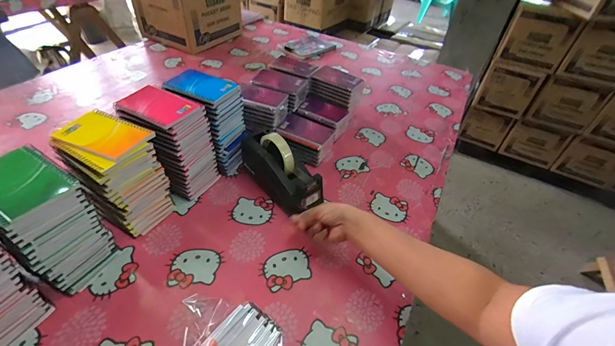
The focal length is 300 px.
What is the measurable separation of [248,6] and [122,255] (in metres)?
2.43

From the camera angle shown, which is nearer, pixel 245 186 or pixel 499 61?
pixel 245 186

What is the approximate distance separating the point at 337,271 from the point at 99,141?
451 millimetres

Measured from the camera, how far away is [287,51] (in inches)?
48.31

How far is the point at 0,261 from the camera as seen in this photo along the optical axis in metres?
0.36

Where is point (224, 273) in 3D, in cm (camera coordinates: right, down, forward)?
(-14.4, 17.3, 51.8)

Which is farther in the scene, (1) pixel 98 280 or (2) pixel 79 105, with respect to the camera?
(2) pixel 79 105

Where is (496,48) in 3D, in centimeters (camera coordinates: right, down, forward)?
(103.5, -68.5, 164.5)

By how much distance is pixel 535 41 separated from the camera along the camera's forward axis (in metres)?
1.63

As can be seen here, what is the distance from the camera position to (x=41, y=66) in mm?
1913

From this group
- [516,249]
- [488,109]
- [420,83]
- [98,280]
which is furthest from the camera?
[488,109]

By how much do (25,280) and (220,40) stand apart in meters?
1.07

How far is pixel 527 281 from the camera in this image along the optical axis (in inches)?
57.68

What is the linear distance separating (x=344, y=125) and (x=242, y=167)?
31.6 centimetres

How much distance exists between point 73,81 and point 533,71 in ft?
7.08

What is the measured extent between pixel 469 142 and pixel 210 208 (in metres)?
2.08

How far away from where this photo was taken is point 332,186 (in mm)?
693

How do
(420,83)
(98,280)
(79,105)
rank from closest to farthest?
(98,280)
(79,105)
(420,83)

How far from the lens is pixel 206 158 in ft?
2.04

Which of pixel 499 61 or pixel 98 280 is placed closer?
pixel 98 280

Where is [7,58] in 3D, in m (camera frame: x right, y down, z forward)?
(-1.382, -0.525, 1.379)

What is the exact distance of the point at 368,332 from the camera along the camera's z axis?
0.47 meters

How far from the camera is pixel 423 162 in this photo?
30.49 inches
